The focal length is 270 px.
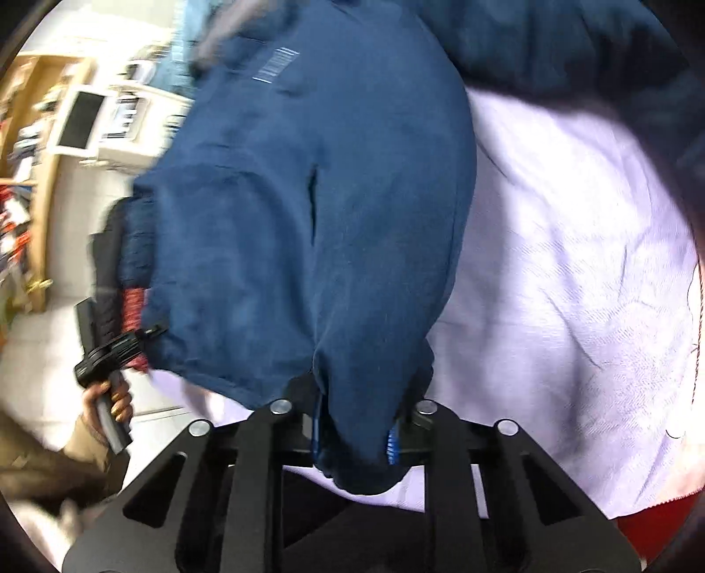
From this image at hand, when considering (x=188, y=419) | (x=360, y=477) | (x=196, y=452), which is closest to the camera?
(x=196, y=452)

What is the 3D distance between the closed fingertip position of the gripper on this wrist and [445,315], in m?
0.064

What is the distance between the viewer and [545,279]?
12.2cm

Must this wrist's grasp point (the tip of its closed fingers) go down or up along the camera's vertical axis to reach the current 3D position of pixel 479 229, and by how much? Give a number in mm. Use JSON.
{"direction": "up", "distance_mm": 68}

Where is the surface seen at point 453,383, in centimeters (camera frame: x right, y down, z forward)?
(6.2, 6.1, 14.9)

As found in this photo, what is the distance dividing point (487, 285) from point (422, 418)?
98mm

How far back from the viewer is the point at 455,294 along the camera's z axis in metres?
0.153

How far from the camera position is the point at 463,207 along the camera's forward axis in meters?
0.095

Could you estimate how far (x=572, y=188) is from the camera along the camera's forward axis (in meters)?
0.112

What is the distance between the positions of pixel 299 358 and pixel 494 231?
0.152 metres

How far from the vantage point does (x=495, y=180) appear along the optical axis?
139 millimetres

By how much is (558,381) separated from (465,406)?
60mm

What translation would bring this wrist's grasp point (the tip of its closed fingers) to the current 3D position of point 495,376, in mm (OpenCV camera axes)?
(83, 17, 5)

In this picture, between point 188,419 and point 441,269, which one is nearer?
point 441,269

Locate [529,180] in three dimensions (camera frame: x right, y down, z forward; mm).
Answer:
(106, -62, 128)

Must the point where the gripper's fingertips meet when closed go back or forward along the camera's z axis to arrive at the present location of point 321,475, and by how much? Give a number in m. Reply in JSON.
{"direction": "forward", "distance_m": 0.075}

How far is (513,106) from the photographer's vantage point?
13.0 centimetres

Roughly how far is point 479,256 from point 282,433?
136 millimetres

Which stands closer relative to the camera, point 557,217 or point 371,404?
point 371,404

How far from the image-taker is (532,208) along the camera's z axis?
12.7cm

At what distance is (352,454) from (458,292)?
0.357ft

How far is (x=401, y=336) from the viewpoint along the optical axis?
90 millimetres

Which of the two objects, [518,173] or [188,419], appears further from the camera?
[188,419]

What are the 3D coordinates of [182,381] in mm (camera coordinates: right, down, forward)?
(-311, 181, 404)

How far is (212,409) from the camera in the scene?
0.326m

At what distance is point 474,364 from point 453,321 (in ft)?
0.095

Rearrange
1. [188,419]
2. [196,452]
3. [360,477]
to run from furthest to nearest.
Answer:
[188,419], [360,477], [196,452]
